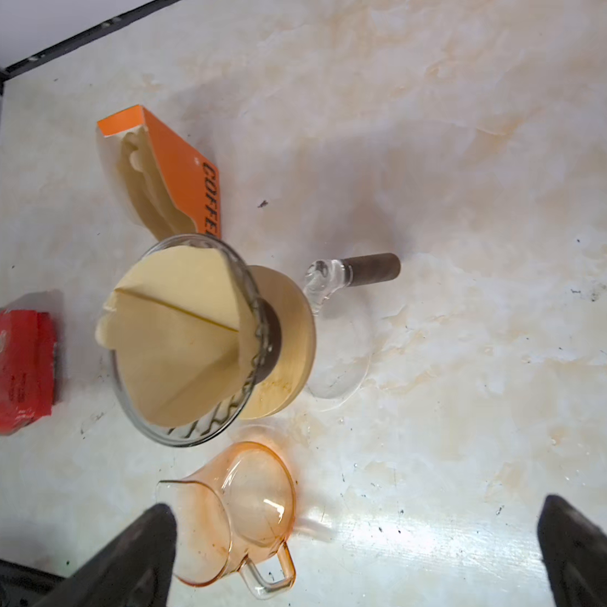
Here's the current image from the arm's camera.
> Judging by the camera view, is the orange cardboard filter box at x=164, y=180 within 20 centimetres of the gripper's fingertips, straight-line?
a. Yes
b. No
b
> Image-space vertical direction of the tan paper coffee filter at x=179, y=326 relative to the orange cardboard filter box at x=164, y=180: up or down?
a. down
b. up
a
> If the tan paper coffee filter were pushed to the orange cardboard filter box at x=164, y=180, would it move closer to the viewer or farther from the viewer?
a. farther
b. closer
a
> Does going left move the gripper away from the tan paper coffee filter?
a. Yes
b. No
b
